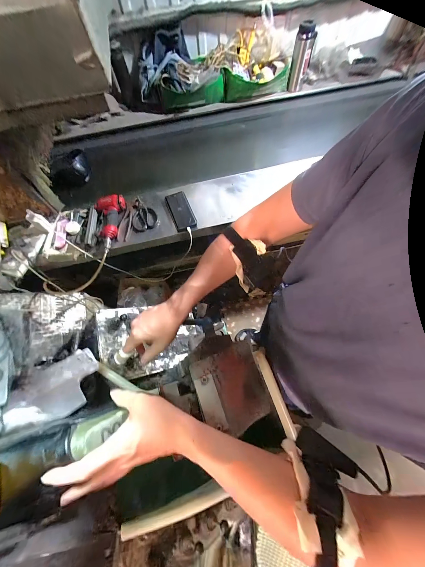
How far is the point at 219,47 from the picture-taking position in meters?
0.943

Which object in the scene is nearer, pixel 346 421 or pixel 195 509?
pixel 346 421

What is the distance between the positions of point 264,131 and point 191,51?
0.457 m

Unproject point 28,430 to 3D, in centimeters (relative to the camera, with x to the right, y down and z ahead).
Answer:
(-26.6, 21.2, 31.7)

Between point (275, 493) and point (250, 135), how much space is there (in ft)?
4.173

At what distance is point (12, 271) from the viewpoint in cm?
75.3

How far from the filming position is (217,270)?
43.4 cm

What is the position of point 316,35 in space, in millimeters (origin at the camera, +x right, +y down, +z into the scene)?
(424, -1011, 894)

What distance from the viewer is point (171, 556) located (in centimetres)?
51.3

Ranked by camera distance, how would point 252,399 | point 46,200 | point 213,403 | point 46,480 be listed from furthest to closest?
point 46,200, point 252,399, point 213,403, point 46,480

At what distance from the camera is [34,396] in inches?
14.15

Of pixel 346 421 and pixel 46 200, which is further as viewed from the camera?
pixel 46 200

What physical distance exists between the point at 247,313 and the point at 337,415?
47.62 inches

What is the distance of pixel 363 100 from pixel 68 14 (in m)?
1.084

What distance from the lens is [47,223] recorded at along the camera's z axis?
31.08 inches

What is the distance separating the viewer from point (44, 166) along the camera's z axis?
2.684 ft

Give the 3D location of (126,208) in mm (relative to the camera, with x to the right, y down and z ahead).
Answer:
(-338, -294, 861)

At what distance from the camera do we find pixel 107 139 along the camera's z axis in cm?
101.4

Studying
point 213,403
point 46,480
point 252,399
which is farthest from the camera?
point 252,399

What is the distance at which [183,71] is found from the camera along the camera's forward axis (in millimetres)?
971

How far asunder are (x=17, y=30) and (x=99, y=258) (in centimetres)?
57.5

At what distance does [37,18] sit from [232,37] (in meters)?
0.834
